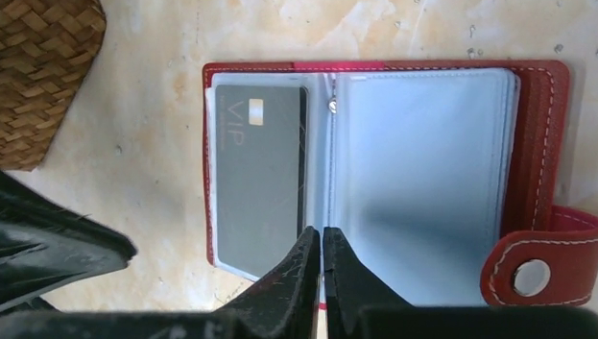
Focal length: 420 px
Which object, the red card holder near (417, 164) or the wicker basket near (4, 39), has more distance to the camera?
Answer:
The wicker basket is deeper.
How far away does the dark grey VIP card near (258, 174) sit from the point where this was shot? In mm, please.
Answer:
About 182 mm from the camera.
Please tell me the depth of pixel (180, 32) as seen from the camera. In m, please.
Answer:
0.224 m, roughly.
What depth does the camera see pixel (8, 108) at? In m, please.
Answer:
Approximately 0.295 m.
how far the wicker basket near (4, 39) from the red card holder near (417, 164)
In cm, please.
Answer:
They're about 24.3 cm apart.
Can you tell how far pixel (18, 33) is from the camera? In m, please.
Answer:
Looks like 0.247 m.
